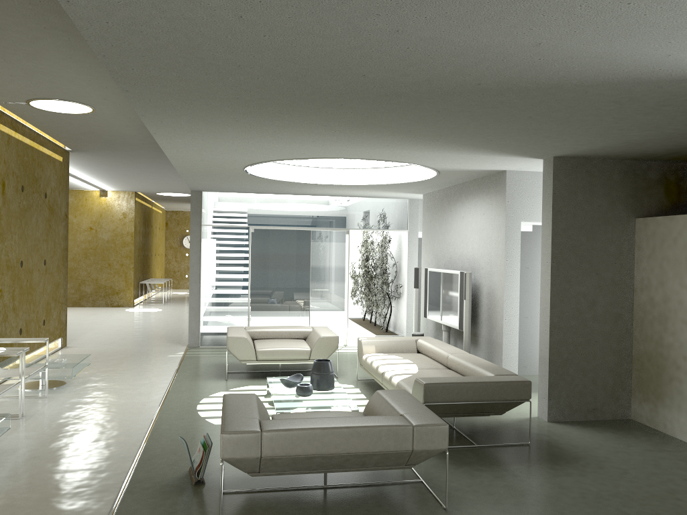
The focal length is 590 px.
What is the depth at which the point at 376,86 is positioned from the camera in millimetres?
3617

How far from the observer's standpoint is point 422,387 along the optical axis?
5.16m

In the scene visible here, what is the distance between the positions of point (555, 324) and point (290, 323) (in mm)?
5484

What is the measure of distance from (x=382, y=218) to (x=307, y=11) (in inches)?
332

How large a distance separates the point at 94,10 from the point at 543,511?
153 inches

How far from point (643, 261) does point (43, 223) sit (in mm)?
7979

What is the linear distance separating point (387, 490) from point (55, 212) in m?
7.44

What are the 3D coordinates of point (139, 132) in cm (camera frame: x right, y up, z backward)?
(-284, 174, -827)

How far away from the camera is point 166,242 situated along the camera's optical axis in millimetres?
24728

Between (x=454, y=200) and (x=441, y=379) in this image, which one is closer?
(x=441, y=379)

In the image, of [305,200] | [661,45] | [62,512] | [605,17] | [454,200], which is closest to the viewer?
[605,17]

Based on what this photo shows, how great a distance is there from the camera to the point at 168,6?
2473 millimetres

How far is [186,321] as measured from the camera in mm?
13876

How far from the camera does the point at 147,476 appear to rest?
441 cm

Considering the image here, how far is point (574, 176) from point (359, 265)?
702 centimetres

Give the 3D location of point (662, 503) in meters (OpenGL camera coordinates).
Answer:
(2.19, -1.70, -4.09)

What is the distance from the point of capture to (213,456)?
4868 millimetres

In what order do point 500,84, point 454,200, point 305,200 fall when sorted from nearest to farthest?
point 500,84 < point 454,200 < point 305,200

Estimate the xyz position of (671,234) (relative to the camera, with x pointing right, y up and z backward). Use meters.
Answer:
(3.14, 0.22, -5.69)

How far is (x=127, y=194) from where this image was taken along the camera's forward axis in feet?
55.3

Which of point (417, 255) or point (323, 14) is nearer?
point (323, 14)

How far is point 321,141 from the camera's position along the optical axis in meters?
5.43

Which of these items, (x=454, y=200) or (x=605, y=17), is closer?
(x=605, y=17)
